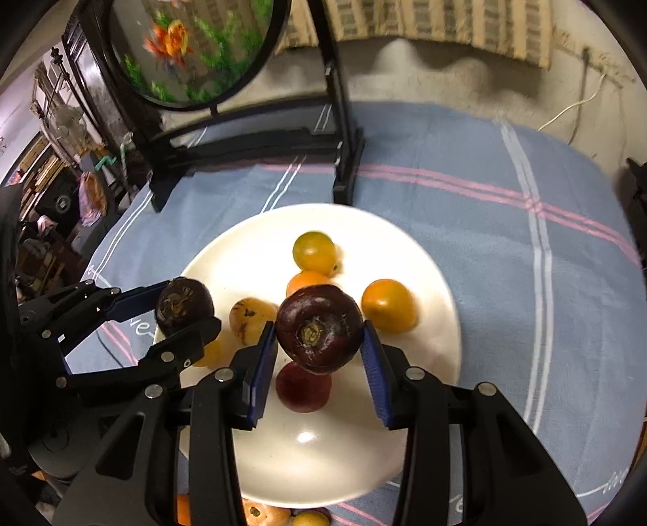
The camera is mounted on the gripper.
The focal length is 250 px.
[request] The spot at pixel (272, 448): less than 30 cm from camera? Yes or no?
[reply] yes
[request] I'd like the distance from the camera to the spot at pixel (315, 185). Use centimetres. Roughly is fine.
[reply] 30 cm
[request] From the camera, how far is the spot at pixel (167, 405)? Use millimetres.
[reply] 60 mm
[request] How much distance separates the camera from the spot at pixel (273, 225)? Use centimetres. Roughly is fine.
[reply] 24 cm
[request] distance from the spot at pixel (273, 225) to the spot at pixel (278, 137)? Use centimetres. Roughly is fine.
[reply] 14 cm
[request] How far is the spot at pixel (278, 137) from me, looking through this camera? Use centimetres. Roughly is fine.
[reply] 29 cm
